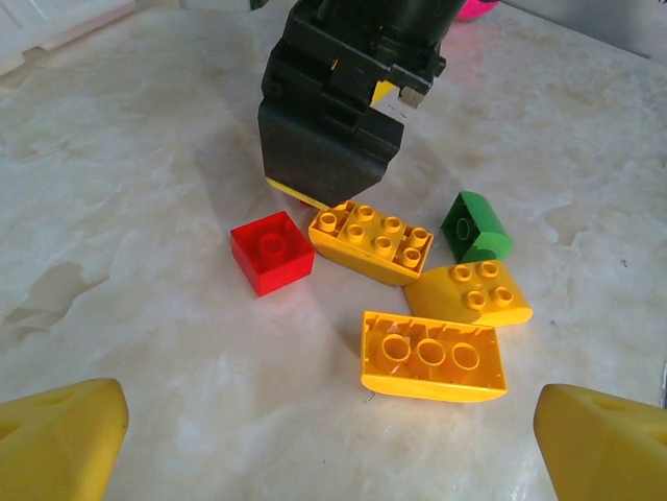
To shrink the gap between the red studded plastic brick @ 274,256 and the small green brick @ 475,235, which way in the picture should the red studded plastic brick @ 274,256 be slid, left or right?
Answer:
Right
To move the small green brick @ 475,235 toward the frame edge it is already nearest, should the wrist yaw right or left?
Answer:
Left
